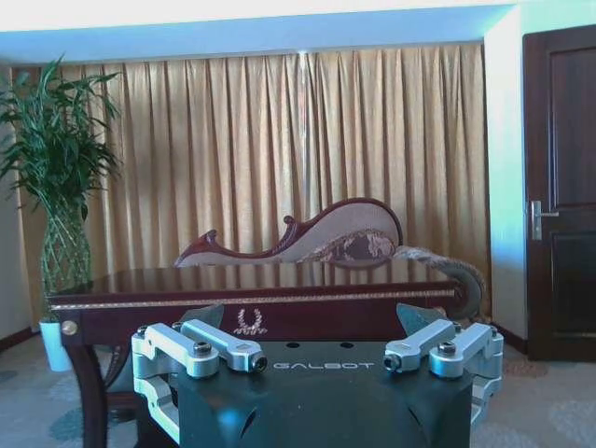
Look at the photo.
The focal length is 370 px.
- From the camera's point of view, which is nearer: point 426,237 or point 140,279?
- Point 140,279.
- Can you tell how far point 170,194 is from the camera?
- Approximately 3.19 meters.
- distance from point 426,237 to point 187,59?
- Approximately 2.59 meters.
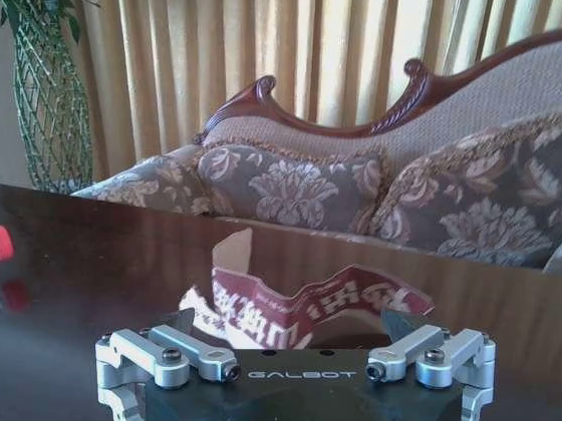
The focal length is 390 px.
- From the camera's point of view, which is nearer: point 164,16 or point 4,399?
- Point 4,399.
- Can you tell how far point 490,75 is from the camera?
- Approximately 1.36 meters.
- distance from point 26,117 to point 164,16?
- Approximately 0.92 meters.
